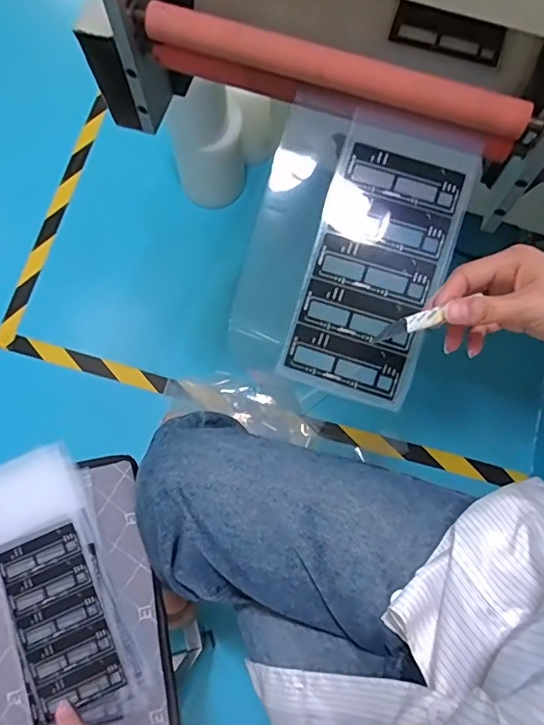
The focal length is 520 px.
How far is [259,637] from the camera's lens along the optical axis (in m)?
0.500

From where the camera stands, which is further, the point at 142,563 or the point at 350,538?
the point at 142,563

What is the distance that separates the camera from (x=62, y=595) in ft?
1.836

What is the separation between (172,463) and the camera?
0.470m

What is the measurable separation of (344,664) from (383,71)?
48.9 centimetres

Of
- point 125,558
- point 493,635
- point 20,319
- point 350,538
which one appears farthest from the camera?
point 20,319

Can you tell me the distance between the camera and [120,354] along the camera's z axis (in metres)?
1.128

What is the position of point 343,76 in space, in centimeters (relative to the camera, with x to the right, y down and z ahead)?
(5.3, -21.1, 39.8)

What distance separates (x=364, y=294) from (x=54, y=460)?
0.414 m

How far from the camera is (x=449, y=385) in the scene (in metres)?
1.081

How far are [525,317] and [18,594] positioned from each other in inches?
22.24

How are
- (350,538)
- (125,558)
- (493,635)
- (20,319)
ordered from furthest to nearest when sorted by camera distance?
1. (20,319)
2. (125,558)
3. (350,538)
4. (493,635)

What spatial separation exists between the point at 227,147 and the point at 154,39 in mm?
665

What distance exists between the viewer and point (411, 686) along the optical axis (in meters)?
0.389

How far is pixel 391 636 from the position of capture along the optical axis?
44.4 cm

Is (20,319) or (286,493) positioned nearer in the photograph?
(286,493)

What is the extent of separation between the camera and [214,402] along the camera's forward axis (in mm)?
1063

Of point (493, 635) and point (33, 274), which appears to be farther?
point (33, 274)

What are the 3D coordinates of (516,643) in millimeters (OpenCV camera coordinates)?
(141, 162, 292)

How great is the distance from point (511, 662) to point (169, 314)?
966mm

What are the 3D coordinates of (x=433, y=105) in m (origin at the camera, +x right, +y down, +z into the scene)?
(0.119, -0.189, 0.395)

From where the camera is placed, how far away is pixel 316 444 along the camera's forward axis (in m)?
0.996

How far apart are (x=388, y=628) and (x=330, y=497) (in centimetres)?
12.0
